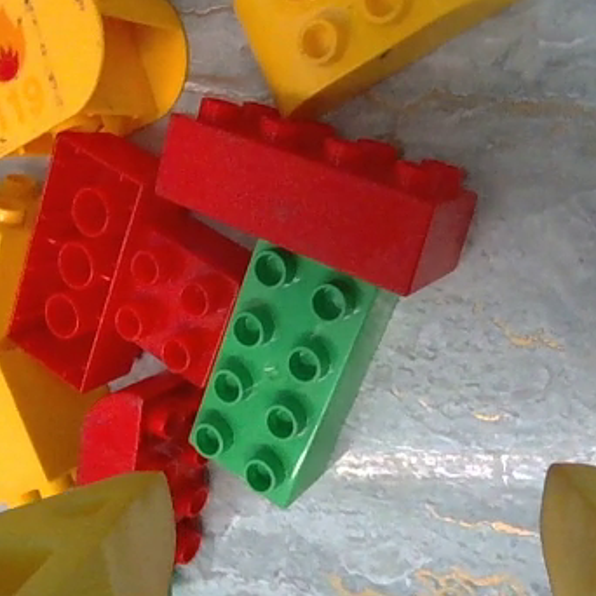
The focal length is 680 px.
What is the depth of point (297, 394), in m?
0.159
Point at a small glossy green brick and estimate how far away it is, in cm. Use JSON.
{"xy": [307, 323], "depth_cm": 15.5}
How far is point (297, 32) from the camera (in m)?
0.147
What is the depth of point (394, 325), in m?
0.167
